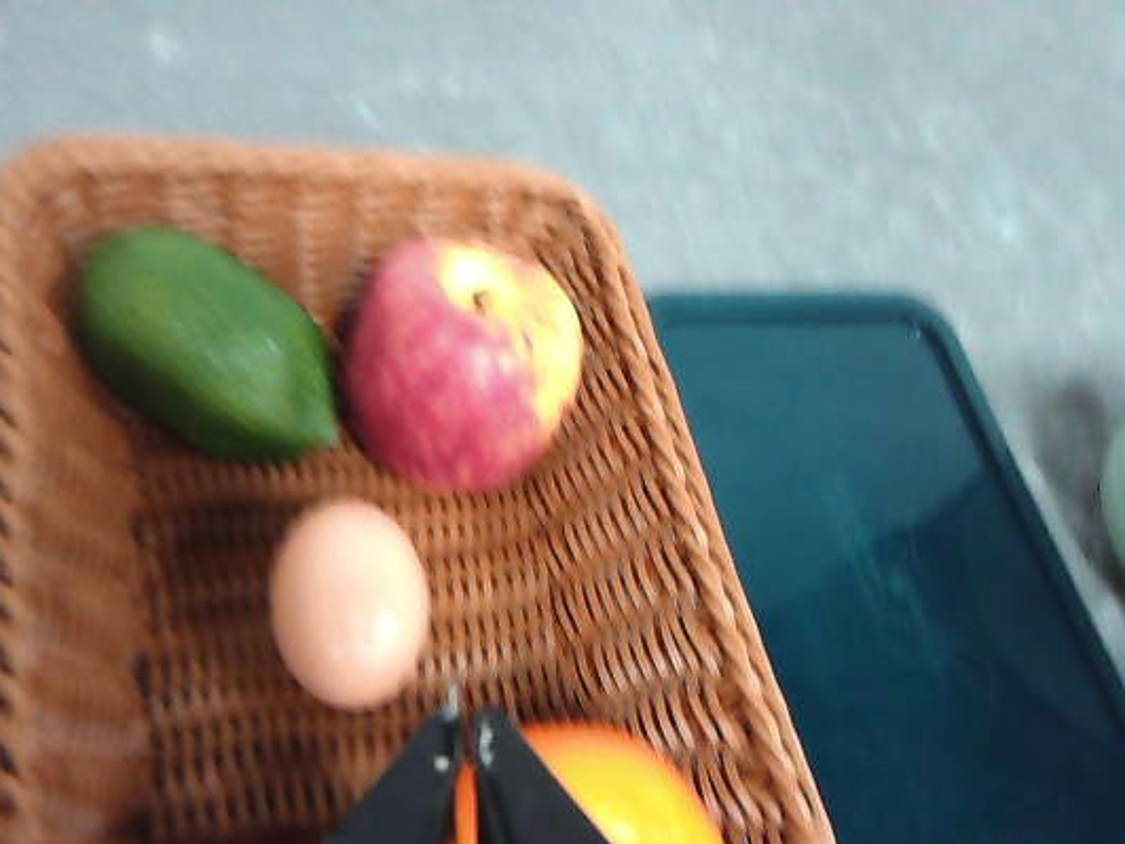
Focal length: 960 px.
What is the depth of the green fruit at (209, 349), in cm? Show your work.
True size ≈ 8.4 cm
Opposite edges: (83, 265), (336, 434)
Size in the image = sqrt((336 - 83)^2 + (434 - 265)^2) = 304 px
Distance from the camera = focal length * true size / size in the image = 960 * 8.4 / 304 = 26.5 cm
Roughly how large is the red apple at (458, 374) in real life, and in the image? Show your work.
True size ≈ 7.5 cm
Opposite edges: (423, 482), (500, 251)
Size in the image = sqrt((500 - 423)^2 + (482 - 251)^2) = 243 px
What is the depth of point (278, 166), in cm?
29.8
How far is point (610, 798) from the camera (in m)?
0.230
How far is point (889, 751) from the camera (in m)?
0.337
